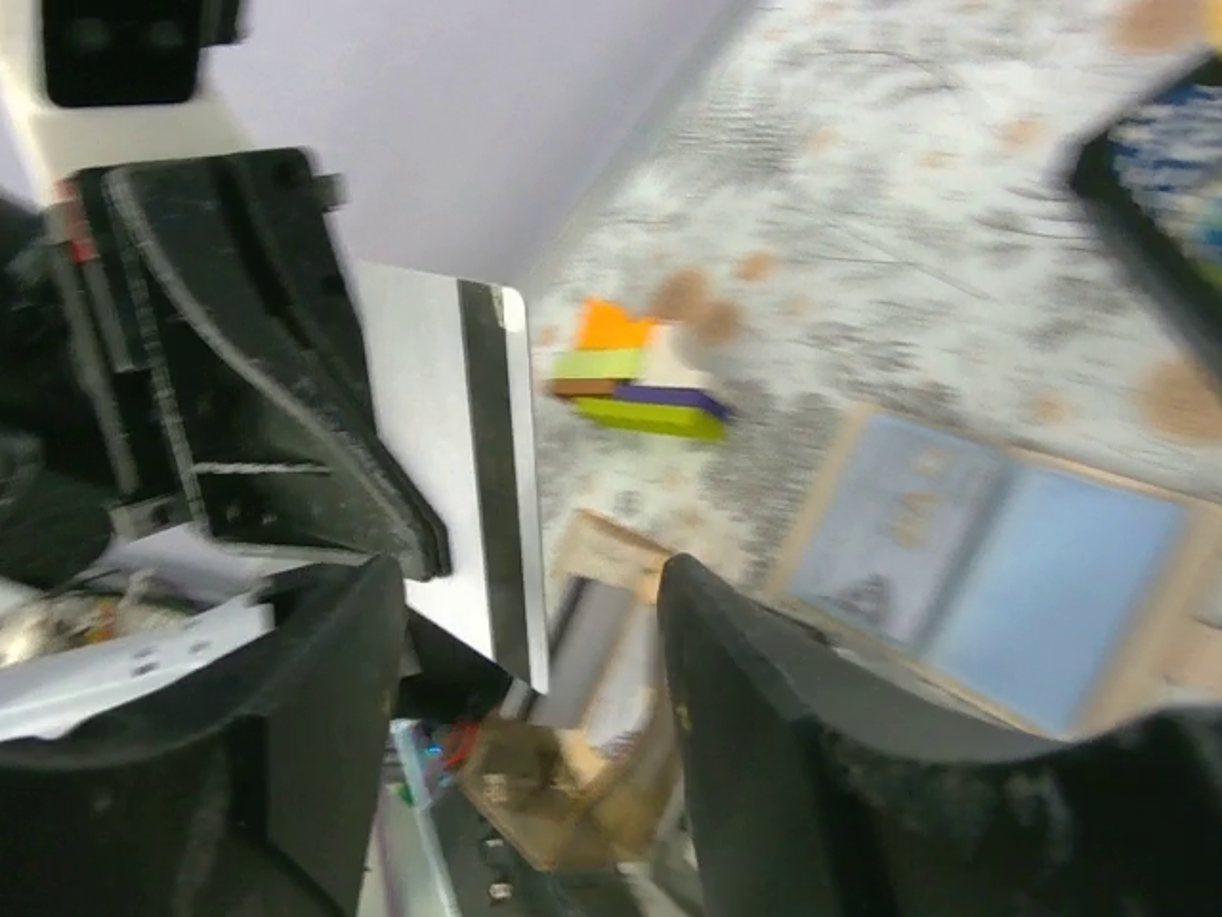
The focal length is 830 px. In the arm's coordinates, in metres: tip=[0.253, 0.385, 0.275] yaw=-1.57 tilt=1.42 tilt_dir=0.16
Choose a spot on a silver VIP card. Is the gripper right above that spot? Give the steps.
Silver VIP card: at (923, 478)
Going straight down, the gripper lands at: (1038, 739)
Gap right in the image ≈ -0.018 m
Gap up in the image ≈ 0.116 m
Image right, in the arm's axes = (cos(yaw), sin(yaw)) = (cos(-1.57), sin(-1.57)) = (0.001, -1.000)
Image up, in the arm's axes = (-sin(yaw), cos(yaw)) = (1.000, 0.001)
Move = gap right × image right + gap up × image up = -0.018 × (0.001, -1.000) + 0.116 × (1.000, 0.001) = (0.116, 0.018) m
Goal = tip + move = (0.253, 0.385) + (0.116, 0.018) = (0.369, 0.403) m
Distance to move = √(0.116² + 0.018²) = 0.117 m
Lined up (within 0.02 m)? 0.117 ≥ 0.02, so no
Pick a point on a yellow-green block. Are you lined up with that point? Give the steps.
Yellow-green block: at (653, 419)
Going straight down, the gripper lands at: (1038, 739)
Gap right in the image ≈ -0.142 m
Gap up in the image ≈ 0.187 m
Image right, in the arm's axes = (cos(yaw), sin(yaw)) = (cos(-1.57), sin(-1.57)) = (0.001, -1.000)
Image up, in the arm's axes = (-sin(yaw), cos(yaw)) = (1.000, 0.001)
Move = gap right × image right + gap up × image up = -0.142 × (0.001, -1.000) + 0.187 × (1.000, 0.001) = (0.187, 0.142) m
Goal = tip + move = (0.253, 0.385) + (0.187, 0.142) = (0.440, 0.527) m
Distance to move = √(0.187² + 0.142²) = 0.235 m
Lined up (within 0.02 m)? 0.235 ≥ 0.02, so no
